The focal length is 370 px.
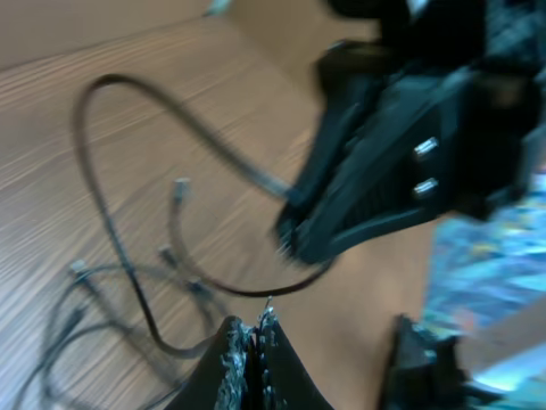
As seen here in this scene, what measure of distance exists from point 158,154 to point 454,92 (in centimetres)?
51.3

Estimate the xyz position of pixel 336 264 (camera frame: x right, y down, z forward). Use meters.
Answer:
(0.116, 0.111, 0.694)

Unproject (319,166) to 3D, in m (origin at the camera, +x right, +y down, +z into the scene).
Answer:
(0.018, -0.015, 0.150)

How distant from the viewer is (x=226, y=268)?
1.803ft

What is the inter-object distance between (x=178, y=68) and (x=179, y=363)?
0.560 meters

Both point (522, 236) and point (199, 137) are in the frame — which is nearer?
point (199, 137)

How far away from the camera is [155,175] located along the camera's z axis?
1.848ft

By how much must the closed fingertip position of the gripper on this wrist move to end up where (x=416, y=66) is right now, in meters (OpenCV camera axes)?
(0.065, -0.091, 0.061)

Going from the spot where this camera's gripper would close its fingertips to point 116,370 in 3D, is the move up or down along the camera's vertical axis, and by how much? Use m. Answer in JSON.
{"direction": "down", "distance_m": 0.147}

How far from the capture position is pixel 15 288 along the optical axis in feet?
1.239

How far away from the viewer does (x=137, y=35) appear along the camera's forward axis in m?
0.721

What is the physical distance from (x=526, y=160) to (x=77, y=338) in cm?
42.4

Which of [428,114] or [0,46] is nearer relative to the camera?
[428,114]

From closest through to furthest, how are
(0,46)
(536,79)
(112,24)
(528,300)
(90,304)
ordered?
(536,79) < (90,304) < (0,46) < (112,24) < (528,300)

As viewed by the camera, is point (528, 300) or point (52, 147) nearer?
point (52, 147)

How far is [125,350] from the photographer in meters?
0.410

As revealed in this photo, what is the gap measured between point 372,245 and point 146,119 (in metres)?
0.514

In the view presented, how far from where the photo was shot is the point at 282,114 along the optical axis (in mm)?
873

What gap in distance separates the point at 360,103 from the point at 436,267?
3.622 ft

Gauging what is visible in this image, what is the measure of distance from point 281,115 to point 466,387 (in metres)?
0.633

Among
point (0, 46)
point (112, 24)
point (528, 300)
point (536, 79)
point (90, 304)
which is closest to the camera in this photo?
point (536, 79)

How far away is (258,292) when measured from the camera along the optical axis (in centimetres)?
56.0

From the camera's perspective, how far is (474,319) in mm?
1143

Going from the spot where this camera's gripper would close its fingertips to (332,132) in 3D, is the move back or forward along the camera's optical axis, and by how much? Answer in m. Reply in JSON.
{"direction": "forward", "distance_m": 0.058}

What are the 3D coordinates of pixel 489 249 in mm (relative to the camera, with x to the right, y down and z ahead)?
(594, 123, 1037)

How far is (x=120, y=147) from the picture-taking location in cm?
55.4

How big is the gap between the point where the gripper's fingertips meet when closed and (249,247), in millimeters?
504
